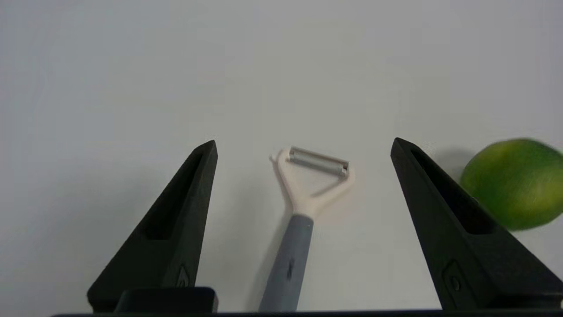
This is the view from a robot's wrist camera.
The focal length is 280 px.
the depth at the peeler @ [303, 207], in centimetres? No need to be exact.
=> about 23 centimetres
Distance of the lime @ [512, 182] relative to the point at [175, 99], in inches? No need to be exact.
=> about 11 inches
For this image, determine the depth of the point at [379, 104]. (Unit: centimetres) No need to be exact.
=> about 29 centimetres
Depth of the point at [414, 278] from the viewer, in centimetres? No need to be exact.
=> about 21 centimetres
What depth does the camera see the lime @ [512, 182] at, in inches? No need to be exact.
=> about 8 inches
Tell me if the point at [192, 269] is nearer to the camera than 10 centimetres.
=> yes
